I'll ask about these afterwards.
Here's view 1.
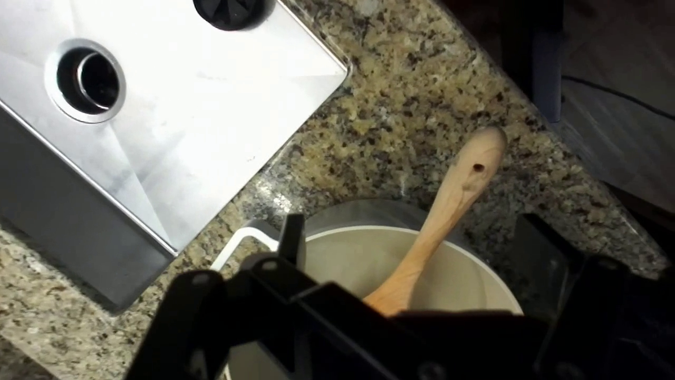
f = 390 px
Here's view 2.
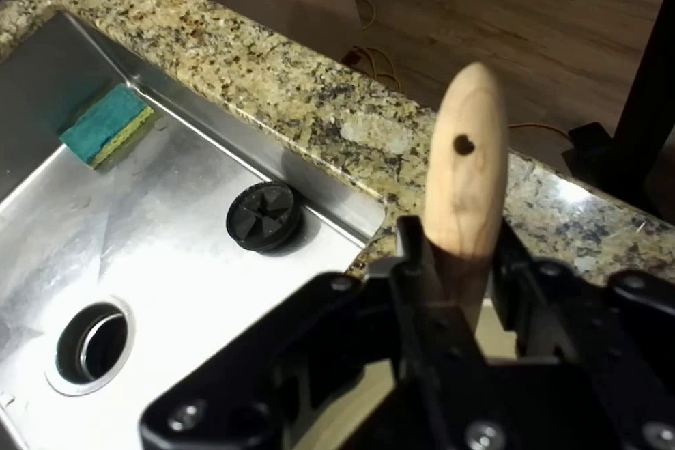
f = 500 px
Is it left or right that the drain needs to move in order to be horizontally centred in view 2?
Right
